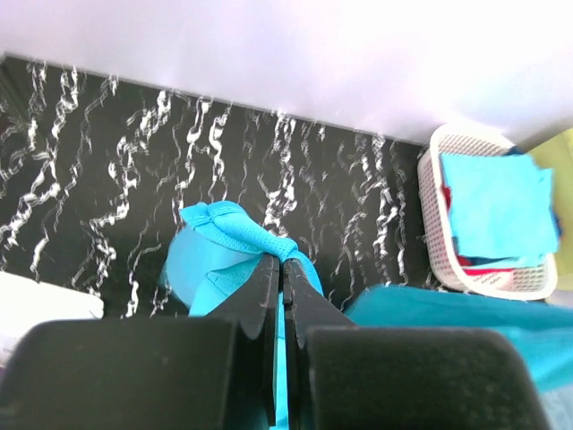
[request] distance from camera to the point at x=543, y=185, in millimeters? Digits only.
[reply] 670
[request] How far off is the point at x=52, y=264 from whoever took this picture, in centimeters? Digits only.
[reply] 50.1
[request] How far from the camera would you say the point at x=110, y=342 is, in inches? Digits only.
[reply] 1.3
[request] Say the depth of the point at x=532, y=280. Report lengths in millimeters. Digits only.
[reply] 670
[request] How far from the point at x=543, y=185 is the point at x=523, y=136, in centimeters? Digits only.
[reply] 14.9
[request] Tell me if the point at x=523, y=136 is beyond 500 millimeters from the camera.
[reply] Yes.
